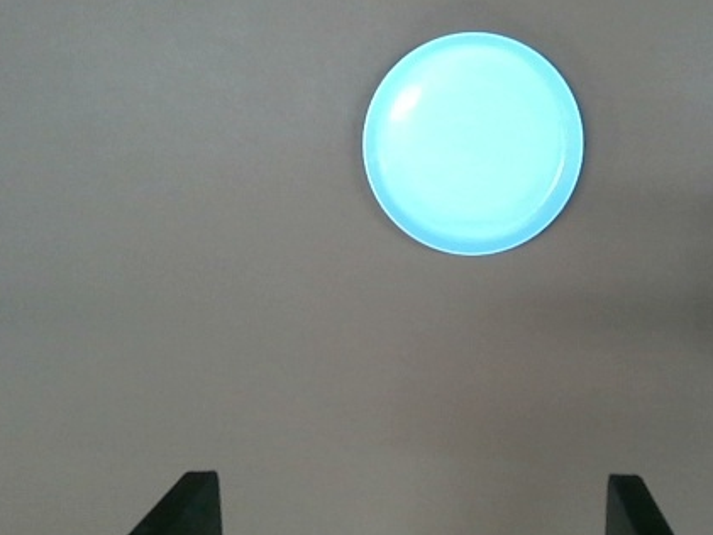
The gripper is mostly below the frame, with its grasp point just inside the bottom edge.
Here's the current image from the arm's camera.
gripper translation to the plate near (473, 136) = right: 26 millimeters / up: 135 millimeters / forward: 409 millimeters
